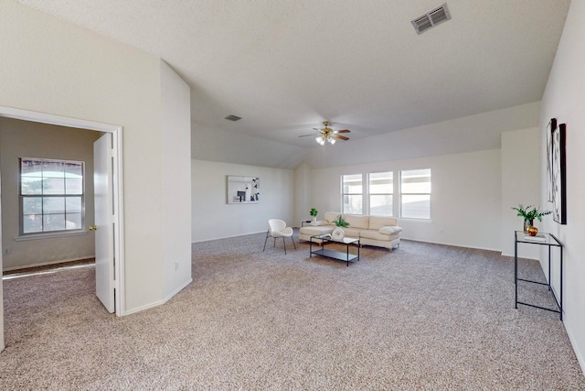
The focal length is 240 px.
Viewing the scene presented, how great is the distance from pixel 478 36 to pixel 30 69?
428 cm

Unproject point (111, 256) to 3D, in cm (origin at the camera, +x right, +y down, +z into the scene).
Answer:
(-202, 68, 262)

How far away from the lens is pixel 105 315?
260cm

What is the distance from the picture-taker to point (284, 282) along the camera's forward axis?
11.6ft

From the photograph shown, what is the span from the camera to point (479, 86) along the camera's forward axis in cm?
351

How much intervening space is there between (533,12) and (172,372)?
170 inches

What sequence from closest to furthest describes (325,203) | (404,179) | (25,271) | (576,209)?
(576,209), (25,271), (404,179), (325,203)

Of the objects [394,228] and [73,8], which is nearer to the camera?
[73,8]

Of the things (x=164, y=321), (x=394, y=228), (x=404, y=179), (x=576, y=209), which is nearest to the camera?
(x=576, y=209)

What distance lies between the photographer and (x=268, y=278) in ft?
12.1

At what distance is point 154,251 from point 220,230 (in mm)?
4486

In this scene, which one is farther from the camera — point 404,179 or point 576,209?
point 404,179

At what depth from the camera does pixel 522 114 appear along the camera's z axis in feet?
14.4

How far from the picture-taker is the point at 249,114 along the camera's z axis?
188 inches

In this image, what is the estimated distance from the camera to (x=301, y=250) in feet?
18.1

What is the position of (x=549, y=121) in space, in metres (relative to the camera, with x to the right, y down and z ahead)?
(3.37, -0.97, 3.09)

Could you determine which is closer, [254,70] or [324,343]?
[324,343]

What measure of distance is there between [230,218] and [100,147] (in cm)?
493

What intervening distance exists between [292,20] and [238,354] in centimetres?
302

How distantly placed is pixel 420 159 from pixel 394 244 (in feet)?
8.61

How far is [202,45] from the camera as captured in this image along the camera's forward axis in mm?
2600

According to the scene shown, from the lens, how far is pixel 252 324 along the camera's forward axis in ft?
7.90

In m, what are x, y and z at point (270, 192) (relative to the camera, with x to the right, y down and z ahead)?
(-0.84, -0.10, 8.81)
